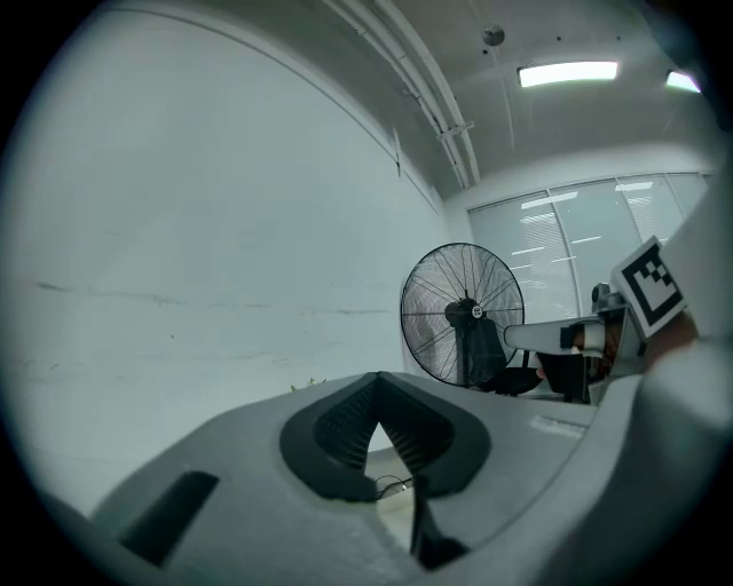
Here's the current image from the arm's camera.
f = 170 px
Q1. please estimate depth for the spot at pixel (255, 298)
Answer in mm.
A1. 348 mm or so.

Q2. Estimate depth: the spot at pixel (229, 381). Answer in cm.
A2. The spot at pixel (229, 381) sits about 27.1 cm away.

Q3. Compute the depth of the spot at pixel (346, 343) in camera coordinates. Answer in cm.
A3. Approximately 53.8 cm.

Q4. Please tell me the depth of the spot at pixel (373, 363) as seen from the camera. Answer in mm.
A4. Depth: 625 mm.

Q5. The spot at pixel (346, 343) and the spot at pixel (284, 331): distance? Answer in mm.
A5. Straight line: 211 mm.

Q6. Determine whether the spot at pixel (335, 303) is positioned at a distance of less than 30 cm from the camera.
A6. No

